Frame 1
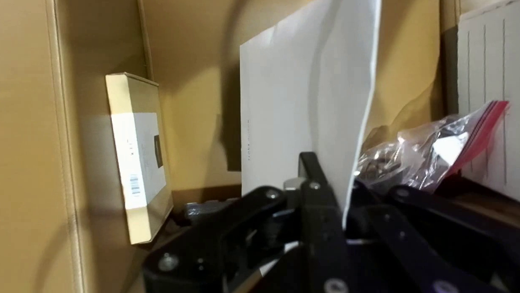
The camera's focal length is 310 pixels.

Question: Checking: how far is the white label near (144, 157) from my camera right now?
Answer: About 43.0 cm

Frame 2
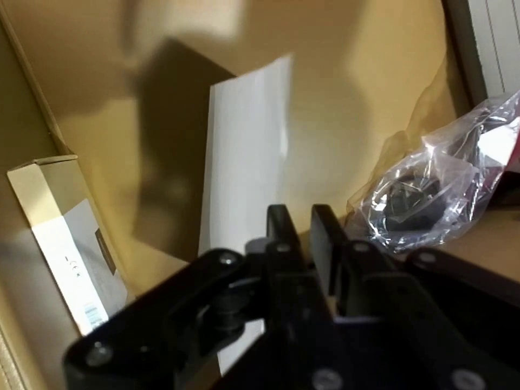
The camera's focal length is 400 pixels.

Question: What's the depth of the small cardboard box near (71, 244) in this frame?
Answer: About 33.2 cm

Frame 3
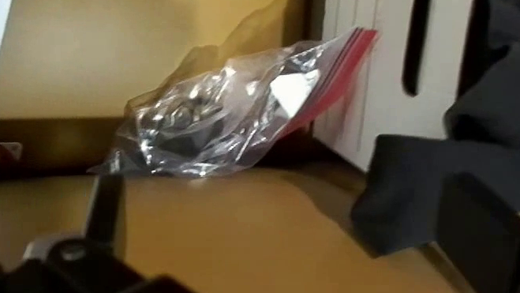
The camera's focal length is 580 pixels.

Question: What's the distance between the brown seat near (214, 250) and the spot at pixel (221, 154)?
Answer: About 13.7 cm

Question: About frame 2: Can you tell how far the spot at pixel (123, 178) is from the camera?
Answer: About 48.3 cm

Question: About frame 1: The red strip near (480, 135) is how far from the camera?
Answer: About 48.4 cm

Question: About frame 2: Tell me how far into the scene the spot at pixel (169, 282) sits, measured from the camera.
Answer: About 10.9 cm

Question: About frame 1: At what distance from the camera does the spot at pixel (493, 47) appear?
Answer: About 48.5 cm

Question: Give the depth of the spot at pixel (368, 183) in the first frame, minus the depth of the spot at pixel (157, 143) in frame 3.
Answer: -9.8 cm

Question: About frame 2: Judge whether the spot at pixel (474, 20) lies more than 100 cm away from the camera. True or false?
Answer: False

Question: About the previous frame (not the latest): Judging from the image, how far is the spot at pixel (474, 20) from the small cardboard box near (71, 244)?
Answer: About 58.1 cm

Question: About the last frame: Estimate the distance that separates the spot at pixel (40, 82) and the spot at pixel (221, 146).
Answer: About 20.5 cm

